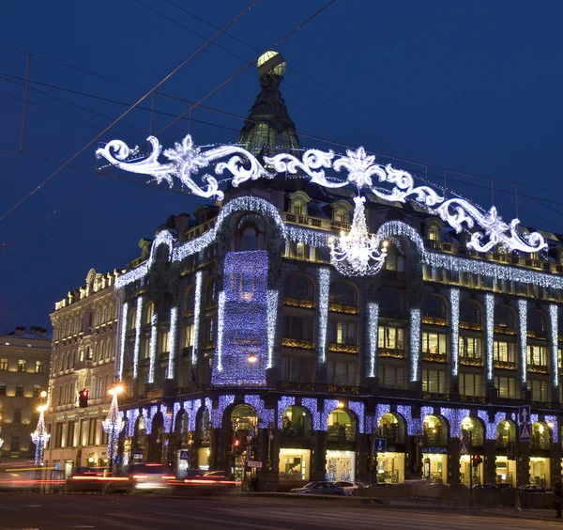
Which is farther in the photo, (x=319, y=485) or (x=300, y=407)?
(x=300, y=407)

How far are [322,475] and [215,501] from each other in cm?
2829

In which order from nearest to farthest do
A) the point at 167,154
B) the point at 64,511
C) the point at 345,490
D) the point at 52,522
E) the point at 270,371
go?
the point at 52,522, the point at 64,511, the point at 167,154, the point at 345,490, the point at 270,371

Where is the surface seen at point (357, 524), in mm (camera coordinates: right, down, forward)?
(2222, 7539, 26438)

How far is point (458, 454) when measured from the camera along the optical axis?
78250 millimetres

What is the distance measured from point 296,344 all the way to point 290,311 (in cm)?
268

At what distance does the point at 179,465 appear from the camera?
71312 mm

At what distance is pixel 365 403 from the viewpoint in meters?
74.3

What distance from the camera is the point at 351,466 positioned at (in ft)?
242

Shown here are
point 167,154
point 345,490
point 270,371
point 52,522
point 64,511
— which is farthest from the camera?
point 270,371

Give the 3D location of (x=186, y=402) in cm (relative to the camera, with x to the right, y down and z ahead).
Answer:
(-805, 1162, 7688)

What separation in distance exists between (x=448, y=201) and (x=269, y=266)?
584 inches

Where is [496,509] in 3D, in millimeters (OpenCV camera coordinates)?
(11310, 12837, 47781)

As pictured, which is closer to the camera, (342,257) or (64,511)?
(64,511)

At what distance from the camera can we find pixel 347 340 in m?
75.6

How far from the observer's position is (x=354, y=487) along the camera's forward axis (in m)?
60.6

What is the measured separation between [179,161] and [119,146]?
17.0 ft

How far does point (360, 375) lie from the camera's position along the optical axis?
75250mm

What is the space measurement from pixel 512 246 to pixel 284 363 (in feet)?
75.3

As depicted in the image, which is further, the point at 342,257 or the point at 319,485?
the point at 342,257

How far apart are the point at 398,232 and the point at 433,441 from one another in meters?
18.2

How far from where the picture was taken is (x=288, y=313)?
240 ft

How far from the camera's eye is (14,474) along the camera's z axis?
52.9 m
